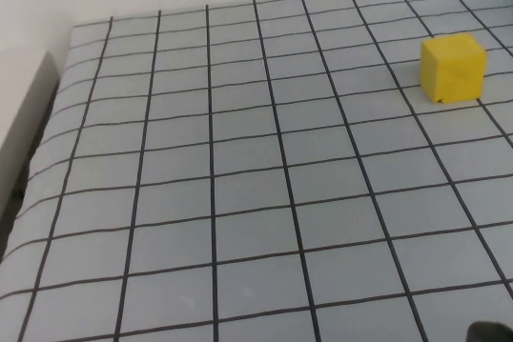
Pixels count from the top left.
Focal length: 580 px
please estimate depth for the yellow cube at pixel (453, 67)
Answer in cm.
It's roughly 43.0 cm from the lens.

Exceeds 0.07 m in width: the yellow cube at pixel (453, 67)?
No

